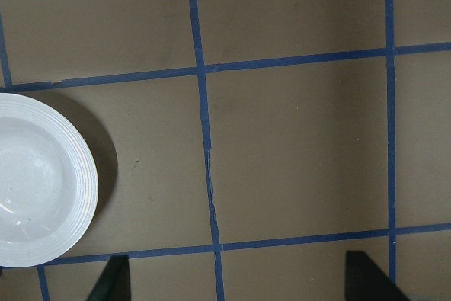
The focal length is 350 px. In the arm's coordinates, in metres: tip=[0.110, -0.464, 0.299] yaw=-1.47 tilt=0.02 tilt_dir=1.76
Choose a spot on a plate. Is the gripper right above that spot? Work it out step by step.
Plate: at (30, 173)
Spot straight below the gripper: (222, 155)
Gap right in the picture ≈ -0.253 m
Gap up in the picture ≈ -0.018 m
Picture right, in the arm's axes = (cos(yaw), sin(yaw)) = (cos(-1.47), sin(-1.47)) = (0.101, -0.995)
Picture up, in the arm's axes = (-sin(yaw), cos(yaw)) = (0.995, 0.101)
Move = gap right * picture right + gap up * picture up = -0.253 * (0.101, -0.995) + (-0.018) * (0.995, 0.101) = (-0.043, 0.250) m
Target = tip + move = (0.110, -0.464) + (-0.043, 0.250) = (0.067, -0.214) m
Length of the move = sqrt((-0.043)^2 + 0.250^2) = 0.254 m
Lined up (within 0.02 m)? 0.254 >= 0.02, so no
